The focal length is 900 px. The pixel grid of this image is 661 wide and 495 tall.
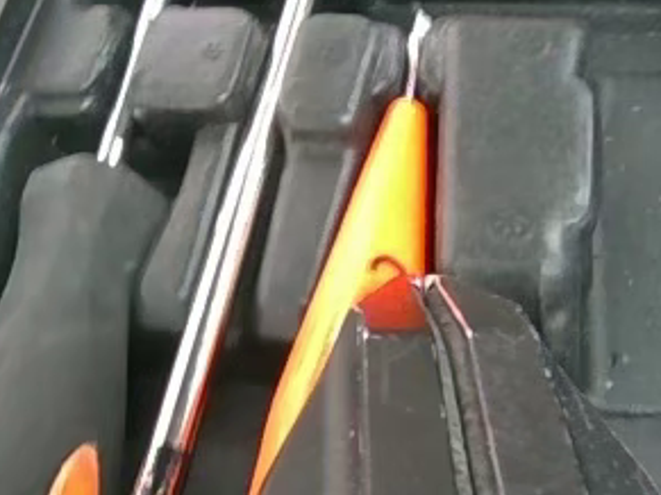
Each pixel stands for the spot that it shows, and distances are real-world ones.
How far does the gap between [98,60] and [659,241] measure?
83 mm

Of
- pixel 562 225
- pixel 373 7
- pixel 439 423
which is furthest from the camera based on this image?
pixel 373 7

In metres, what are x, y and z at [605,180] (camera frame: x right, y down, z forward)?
(0.039, -0.009, 0.127)

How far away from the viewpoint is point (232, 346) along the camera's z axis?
113 millimetres

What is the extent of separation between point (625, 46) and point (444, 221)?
5.2 centimetres

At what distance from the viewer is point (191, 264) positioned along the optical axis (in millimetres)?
115

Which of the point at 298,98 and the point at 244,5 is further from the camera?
the point at 244,5

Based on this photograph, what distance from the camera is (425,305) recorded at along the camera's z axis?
8.9 cm

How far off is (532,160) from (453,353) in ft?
0.14

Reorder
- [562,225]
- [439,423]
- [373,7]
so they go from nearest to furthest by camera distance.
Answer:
[439,423] → [562,225] → [373,7]

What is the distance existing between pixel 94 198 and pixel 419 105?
0.04 m

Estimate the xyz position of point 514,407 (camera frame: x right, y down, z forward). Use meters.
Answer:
(0.014, 0.012, 0.066)

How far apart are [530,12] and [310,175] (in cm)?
5.2

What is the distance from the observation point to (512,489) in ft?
0.20

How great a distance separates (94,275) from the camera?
0.11 m

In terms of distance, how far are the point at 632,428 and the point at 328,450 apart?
0.06m

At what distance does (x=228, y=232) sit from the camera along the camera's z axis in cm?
11.6

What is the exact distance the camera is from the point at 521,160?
4.29 inches

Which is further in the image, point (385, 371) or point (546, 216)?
point (546, 216)

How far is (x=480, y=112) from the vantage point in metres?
0.11

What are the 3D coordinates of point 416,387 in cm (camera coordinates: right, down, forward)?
(0.7, 1.1, 6.9)

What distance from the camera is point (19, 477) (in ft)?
0.32

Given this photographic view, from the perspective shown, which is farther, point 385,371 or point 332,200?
point 332,200
